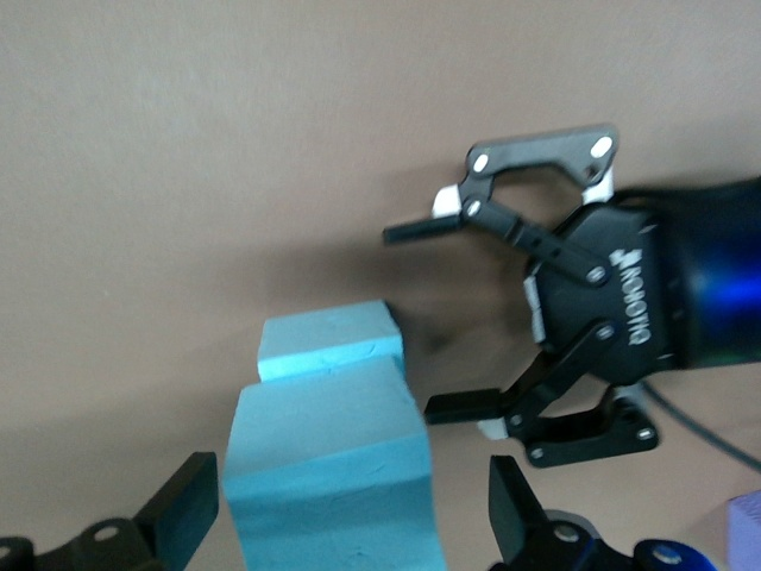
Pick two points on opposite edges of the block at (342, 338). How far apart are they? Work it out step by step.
Actual size ≈ 6.4 cm
Edges: (259, 348), (400, 332)
Size in the image = sqrt((400 - 259)^2 + (348 - 332)^2) = 142 px
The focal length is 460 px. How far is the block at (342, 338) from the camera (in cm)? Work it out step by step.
Distance from the camera = focal length * actual size / size in the image = 460 * 6.4 / 142 = 20.7 cm
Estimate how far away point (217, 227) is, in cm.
23.2
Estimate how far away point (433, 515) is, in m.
0.146
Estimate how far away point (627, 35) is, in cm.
24.4
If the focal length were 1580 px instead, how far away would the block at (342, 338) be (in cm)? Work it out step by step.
Distance from the camera = focal length * actual size / size in the image = 1580 * 6.4 / 142 = 71.2 cm
